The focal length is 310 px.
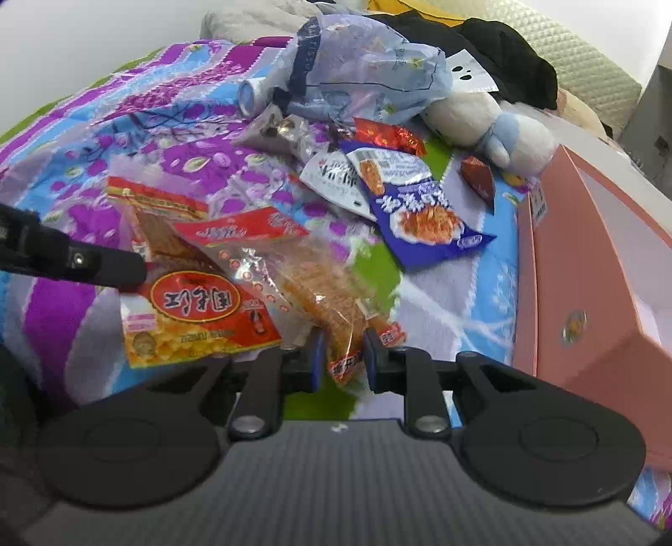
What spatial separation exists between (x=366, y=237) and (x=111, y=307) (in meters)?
0.208

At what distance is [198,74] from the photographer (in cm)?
46.5

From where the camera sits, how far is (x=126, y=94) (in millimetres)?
361

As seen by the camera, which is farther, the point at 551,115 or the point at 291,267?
the point at 551,115

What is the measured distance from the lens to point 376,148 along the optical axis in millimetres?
341

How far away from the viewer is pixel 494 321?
0.787 ft

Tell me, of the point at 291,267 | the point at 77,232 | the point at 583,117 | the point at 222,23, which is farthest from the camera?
the point at 583,117

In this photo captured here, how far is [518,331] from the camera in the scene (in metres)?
0.230

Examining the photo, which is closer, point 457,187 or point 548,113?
point 457,187

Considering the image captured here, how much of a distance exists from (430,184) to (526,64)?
72.5 centimetres

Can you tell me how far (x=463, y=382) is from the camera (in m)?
0.080

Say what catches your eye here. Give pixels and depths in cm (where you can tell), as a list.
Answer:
- blue noodle packet (420,214): 29.2 cm
- plush toy (482,122): 38.6 cm
- clear snack bag (318,289)

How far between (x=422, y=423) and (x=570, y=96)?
1.354 m

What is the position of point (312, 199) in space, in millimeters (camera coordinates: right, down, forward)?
(-26, -56, 283)

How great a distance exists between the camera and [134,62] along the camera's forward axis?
47.9 centimetres

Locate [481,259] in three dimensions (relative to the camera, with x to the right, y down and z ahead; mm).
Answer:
(138, -1, 284)

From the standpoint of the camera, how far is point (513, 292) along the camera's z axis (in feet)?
0.873

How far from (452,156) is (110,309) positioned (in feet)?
1.502
